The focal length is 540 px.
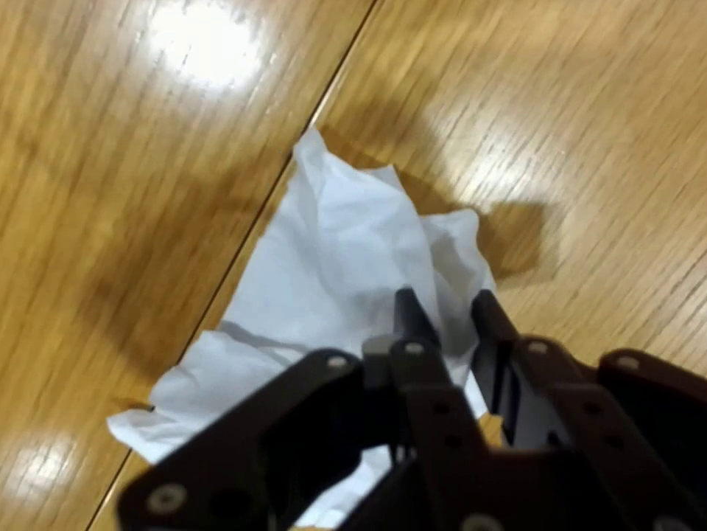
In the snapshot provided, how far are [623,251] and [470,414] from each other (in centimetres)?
13.6

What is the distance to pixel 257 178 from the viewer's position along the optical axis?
195 millimetres

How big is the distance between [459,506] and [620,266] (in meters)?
0.161

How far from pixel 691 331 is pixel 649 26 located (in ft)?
0.376

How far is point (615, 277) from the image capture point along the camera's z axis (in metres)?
0.206

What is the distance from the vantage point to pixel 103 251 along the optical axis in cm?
20.4

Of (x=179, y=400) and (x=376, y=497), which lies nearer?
(x=376, y=497)

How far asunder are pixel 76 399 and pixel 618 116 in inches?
9.30

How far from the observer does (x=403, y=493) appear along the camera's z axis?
0.086m

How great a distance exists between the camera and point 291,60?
0.183 meters

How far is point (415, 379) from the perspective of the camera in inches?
4.53

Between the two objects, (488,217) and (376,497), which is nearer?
(376,497)

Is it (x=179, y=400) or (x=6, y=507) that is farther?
(x=6, y=507)

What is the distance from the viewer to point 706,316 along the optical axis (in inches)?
8.30

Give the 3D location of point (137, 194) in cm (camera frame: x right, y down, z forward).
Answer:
(-7.9, -2.6, 19.7)

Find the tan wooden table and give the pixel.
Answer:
[642, 148]

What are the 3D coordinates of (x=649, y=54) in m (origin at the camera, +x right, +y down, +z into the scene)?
(0.098, -0.070, 0.182)

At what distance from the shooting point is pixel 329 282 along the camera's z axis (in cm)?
19.3
